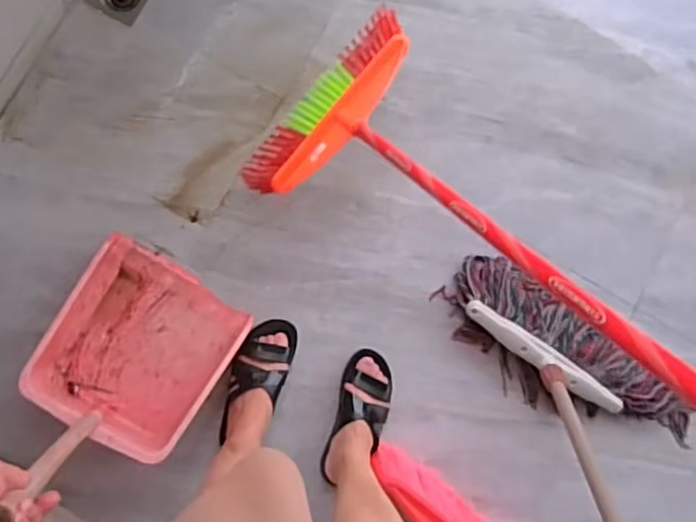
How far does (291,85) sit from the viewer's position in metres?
1.195

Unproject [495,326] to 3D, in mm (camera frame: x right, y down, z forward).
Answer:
(267, 114, 1225)

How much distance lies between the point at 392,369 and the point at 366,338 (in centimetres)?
7.7

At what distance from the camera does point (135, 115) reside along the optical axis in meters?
1.159

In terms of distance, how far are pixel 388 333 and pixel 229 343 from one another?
29.7cm

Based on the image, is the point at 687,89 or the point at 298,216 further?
the point at 687,89

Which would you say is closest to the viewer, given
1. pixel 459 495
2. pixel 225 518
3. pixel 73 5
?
pixel 225 518

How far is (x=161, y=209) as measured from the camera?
116.3cm

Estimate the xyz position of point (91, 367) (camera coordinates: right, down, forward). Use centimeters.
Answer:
(-43.4, 17.6, 112.2)

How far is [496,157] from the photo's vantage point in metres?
1.274

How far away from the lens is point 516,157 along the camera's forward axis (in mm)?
1274

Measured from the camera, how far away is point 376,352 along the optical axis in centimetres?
124.9

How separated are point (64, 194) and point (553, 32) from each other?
992mm

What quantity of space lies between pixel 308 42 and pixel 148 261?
499mm

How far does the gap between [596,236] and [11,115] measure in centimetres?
111.9

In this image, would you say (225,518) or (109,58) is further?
(109,58)

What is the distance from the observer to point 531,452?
1.311 metres

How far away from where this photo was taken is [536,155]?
127.4 centimetres

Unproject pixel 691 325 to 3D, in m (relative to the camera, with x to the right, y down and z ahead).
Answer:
(0.691, 0.124, 1.369)

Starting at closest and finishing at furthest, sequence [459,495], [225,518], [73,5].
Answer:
[225,518], [73,5], [459,495]

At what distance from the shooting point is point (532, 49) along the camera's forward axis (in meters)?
1.268

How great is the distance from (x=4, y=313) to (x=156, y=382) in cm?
28.0

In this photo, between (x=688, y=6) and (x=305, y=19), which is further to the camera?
(x=688, y=6)
